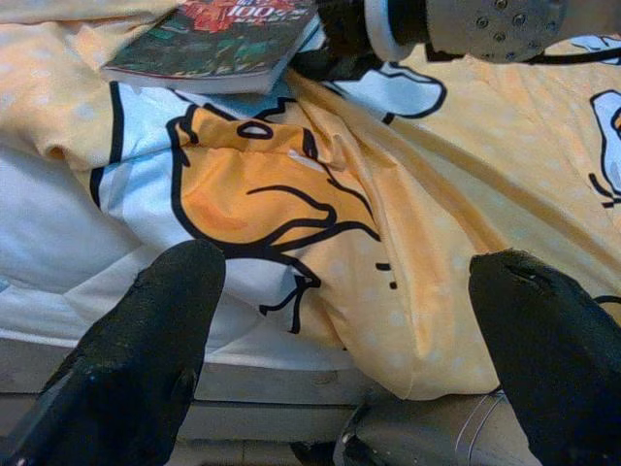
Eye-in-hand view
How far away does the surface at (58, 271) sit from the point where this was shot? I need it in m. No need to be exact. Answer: It's about 0.28 m away.
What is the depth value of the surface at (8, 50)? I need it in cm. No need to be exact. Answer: The depth is 26 cm.
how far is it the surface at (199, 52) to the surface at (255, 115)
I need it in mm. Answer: Close to 71 mm.
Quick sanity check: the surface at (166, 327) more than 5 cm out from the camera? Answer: yes
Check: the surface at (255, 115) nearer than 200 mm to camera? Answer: no
